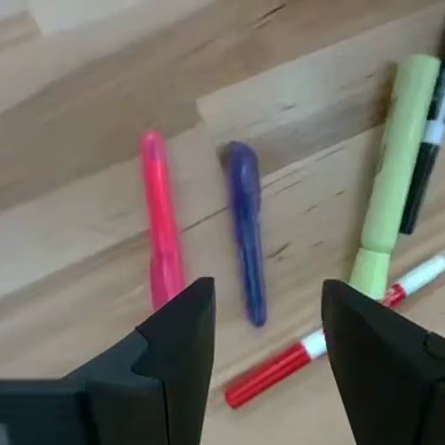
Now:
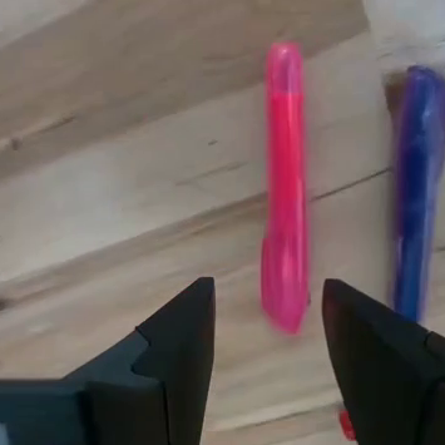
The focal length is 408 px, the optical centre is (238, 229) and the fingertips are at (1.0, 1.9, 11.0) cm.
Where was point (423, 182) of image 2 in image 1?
[250, 213]
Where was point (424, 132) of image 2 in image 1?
[245, 181]
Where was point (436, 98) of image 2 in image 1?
[249, 160]
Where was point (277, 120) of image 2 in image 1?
[151, 180]
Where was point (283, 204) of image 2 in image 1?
[162, 235]
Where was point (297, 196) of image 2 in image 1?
[171, 229]
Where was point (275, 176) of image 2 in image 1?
[153, 216]
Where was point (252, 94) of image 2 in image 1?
[130, 165]
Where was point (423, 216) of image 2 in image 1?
[254, 236]
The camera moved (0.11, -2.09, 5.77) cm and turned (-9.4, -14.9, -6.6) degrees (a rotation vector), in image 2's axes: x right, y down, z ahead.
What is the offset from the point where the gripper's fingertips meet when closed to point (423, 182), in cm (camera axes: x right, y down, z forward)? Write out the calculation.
In image 1: (250, 213)
Lens distortion: small
Without the rotation = (250, 213) rotated by (9.4, 14.9, 6.6) degrees = (367, 150)
Parallax in x = 367 - 423 = -56 px
Pixels from centre = 367 - 238 = 129 px
Depth = (focal length * move right - pixels from centre * move ahead) / parallax = (408 * 0.11 - 129 * 5.77) / (-56) = (44.88 - 744.33) / (-56) = -699.45 / (-56) = 12.5 cm
Right of the camera = (x - centre x) * depth / focal length = (423 - 238) * 12.5 / 408 = 5.7 cm
Down from the camera = (y - centre y) * depth / focal length = (182 - 229) * 12.5 / 408 = -1.4 cm
Offset = (right, down, depth) - fingertips = (5.7, -1.4, 12.5) - (1.0, 1.9, 11.0) = (4.7, -3.3, 1.5) cm
If I closed now, would that point be between the fingertips? no
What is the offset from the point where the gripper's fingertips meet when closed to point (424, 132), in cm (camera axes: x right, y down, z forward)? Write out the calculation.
In image 1: (245, 181)
Lens distortion: small
Without the rotation = (245, 181) rotated by (9.4, 14.9, 6.6) degrees = (366, 115)
Parallax in x = 366 - 424 = -58 px
Pixels from centre = 366 - 238 = 128 px
Depth = (focal length * move right - pixels from centre * move ahead) / parallax = (408 * 0.11 - 128 * 5.77) / (-58) = (44.88 - 738.56) / (-58) = -693.68 / (-58) = 12.0 cm
Right of the camera = (x - centre x) * depth / focal length = (424 - 238) * 12.0 / 408 = 5.5 cm
Down from the camera = (y - centre y) * depth / focal length = (132 - 229) * 12.0 / 408 = -2.9 cm
Offset = (right, down, depth) - fingertips = (5.5, -2.9, 12.0) - (1.0, 1.9, 11.0) = (4.5, -4.8, 1.0) cm
If I closed now, would that point be between the fingertips? no
